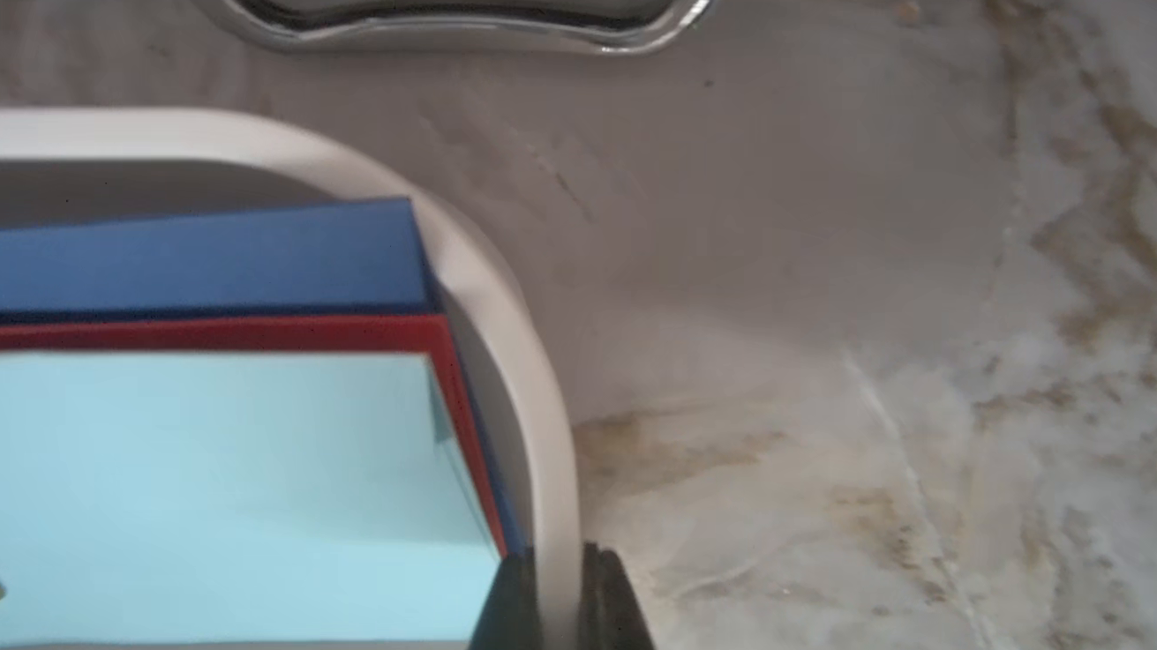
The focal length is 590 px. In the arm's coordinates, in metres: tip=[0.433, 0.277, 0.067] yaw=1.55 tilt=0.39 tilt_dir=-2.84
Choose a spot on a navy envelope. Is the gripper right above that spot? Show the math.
Navy envelope: at (94, 265)
Where the gripper would land: (591, 449)
Error right in the picture ~ -0.056 m
Error up in the picture ~ 0.050 m
Picture right, in the arm's axes = (cos(yaw), sin(yaw)) = (cos(1.55), sin(1.55)) = (0.021, 1.000)
Picture up, in the arm's axes = (-sin(yaw), cos(yaw)) = (-1.000, 0.021)
Move = error right * picture right + error up * picture up = -0.056 * (0.021, 1.000) + 0.050 * (-1.000, 0.021) = (-0.051, -0.055) m
Target = tip + move = (0.433, 0.277) + (-0.051, -0.055) = (0.382, 0.222) m
Length of the move = sqrt((-0.051)**2 + (-0.055)**2) = 0.075 m
Lined up (within 0.02 m)? 0.075 >= 0.02, so no
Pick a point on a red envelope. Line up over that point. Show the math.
Red envelope: at (94, 331)
Where the gripper would land: (591, 449)
Error right in the picture ~ -0.061 m
Error up in the picture ~ 0.041 m
Picture right, in the arm's axes = (cos(yaw), sin(yaw)) = (cos(1.55), sin(1.55)) = (0.021, 1.000)
Picture up, in the arm's axes = (-sin(yaw), cos(yaw)) = (-1.000, 0.021)
Move = error right * picture right + error up * picture up = -0.061 * (0.021, 1.000) + 0.041 * (-1.000, 0.021) = (-0.042, -0.060) m
Target = tip + move = (0.433, 0.277) + (-0.042, -0.060) = (0.391, 0.217) m
Length of the move = sqrt((-0.042)**2 + (-0.060)**2) = 0.073 m
Already lined up (within 0.02 m)? 0.073 >= 0.02, so no
